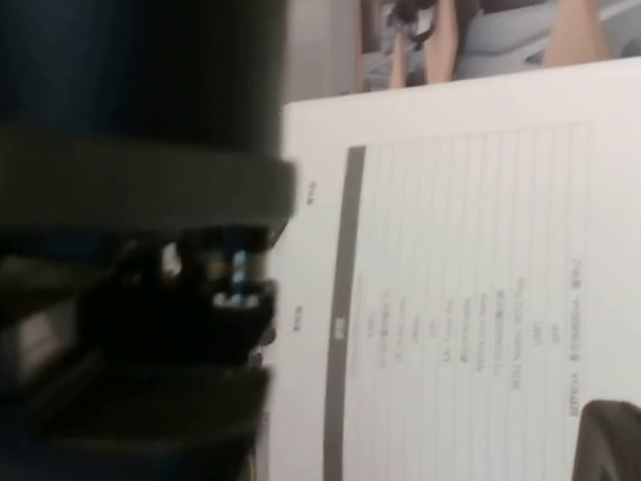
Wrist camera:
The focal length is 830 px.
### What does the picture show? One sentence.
It shows a close view of a white page with a printed table, partly blocked on the left by a blurry dark object.

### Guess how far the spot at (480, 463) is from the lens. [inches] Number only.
10.4

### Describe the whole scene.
A white page printed with a lined table and a dark header band fills much of the view, turned sideways. A large, blurry dark object blocks the left side, and a dark rounded tip shows at the lower right. Along the top are some tan and grey shapes.

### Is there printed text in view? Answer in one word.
Yes

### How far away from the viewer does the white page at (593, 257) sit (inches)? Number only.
10.2

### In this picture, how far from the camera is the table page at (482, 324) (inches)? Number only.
10.7

